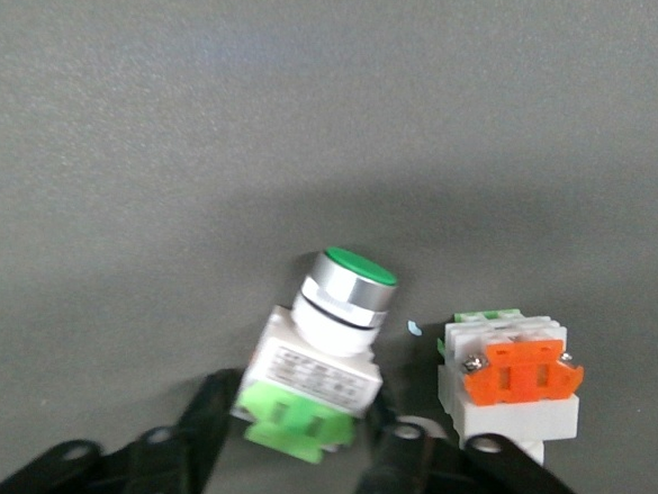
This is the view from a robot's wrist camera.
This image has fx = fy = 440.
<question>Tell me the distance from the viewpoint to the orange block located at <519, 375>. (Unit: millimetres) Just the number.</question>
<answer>133</answer>
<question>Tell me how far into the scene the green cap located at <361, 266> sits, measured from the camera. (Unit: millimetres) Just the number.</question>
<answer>130</answer>
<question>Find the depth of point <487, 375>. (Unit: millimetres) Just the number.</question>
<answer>133</answer>
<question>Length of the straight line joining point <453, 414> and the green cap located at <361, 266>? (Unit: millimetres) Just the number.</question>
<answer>62</answer>
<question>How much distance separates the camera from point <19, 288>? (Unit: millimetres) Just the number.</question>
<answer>147</answer>
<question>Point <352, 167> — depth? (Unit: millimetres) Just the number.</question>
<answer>145</answer>
